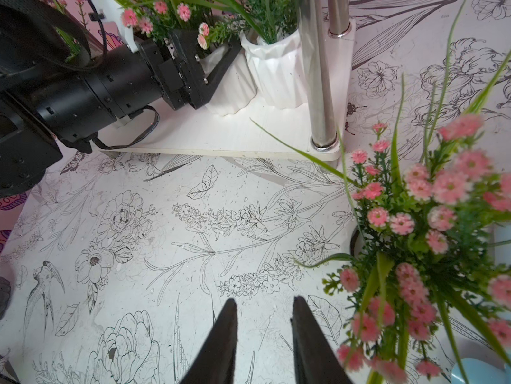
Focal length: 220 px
<question>how far is the metal leg at (311, 15) away from the gripper tips
[1] 6.0 inches
[2] 3.6 inches
[3] 10.2 inches</question>
<answer>1</answer>
<question>How far do the fingertips need to slide left or right to match up with the white pot at (274, 60) in inches?</question>
<answer>0.4 inches right</answer>
